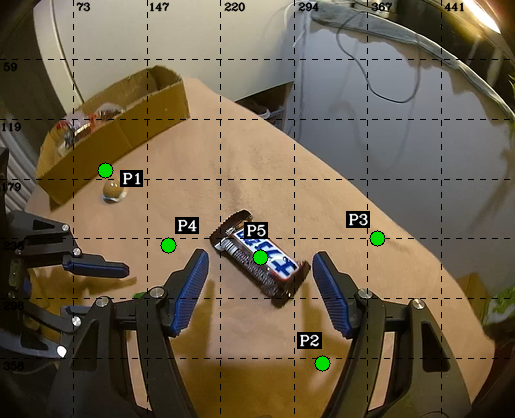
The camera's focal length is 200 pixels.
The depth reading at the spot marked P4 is 16.4 cm.
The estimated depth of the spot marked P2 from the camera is 11.0 cm.
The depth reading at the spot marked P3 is 16.4 cm.
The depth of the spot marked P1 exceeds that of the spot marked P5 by 7.4 cm.
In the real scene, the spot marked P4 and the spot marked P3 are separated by 19.7 cm, point to point.
